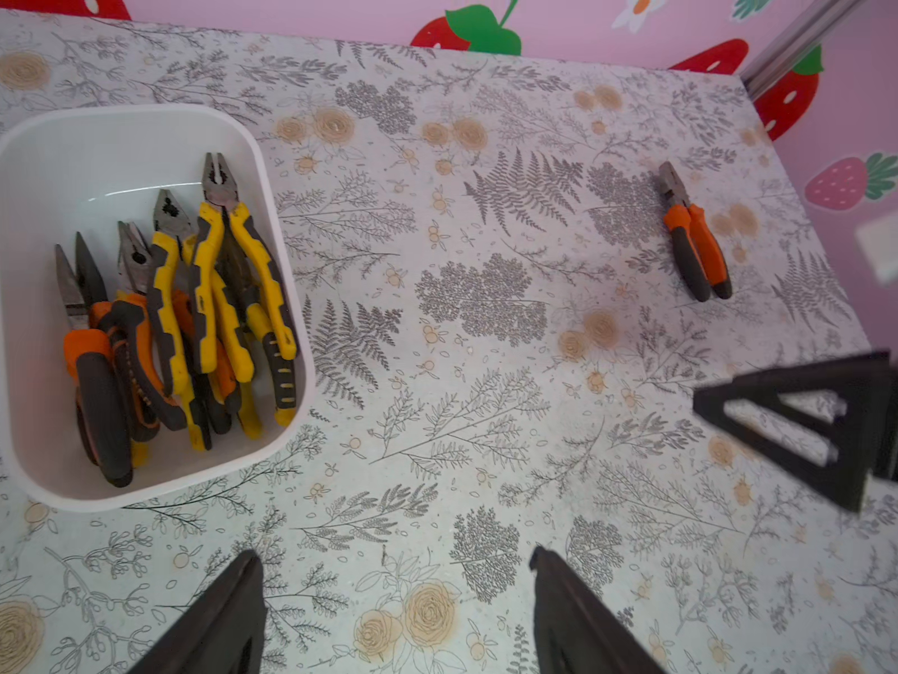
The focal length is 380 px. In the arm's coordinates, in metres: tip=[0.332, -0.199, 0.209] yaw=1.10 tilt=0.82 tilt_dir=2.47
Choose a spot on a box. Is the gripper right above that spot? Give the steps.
Box: at (117, 120)
Going straight down, the gripper lands at: (352, 513)
Gap right in the image ≈ -0.177 m
Gap up in the image ≈ 0.241 m
Image right, in the arm's axes = (cos(yaw), sin(yaw)) = (cos(1.10), sin(1.10)) = (0.454, 0.891)
Image up, in the arm's axes = (-sin(yaw), cos(yaw)) = (-0.891, 0.454)
Move = gap right × image right + gap up × image up = -0.177 × (0.454, 0.891) + 0.241 × (-0.891, 0.454) = (-0.295, -0.048) m
New position = tip + move = (0.332, -0.199) + (-0.295, -0.048) = (0.037, -0.247) m
Length of the move = √((-0.295)² + (-0.048)²) = 0.299 m
Lined up (within 0.02 m)? 0.299 ≥ 0.02, so no
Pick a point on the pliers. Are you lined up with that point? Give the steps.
Pliers: at (186, 327)
Going straight down, the gripper lands at: (352, 513)
Gap right in the image ≈ -0.117 m
Gap up in the image ≈ 0.111 m
Image right, in the arm's axes = (cos(yaw), sin(yaw)) = (cos(1.10), sin(1.10)) = (0.454, 0.891)
Image up, in the arm's axes = (-sin(yaw), cos(yaw)) = (-0.891, 0.454)
Move = gap right × image right + gap up × image up = -0.117 × (0.454, 0.891) + 0.111 × (-0.891, 0.454) = (-0.152, -0.054) m
New position = tip + move = (0.332, -0.199) + (-0.152, -0.054) = (0.180, -0.253) m
Length of the move = √((-0.152)² + (-0.054)²) = 0.161 m
Lined up (within 0.02 m)? 0.161 ≥ 0.02, so no
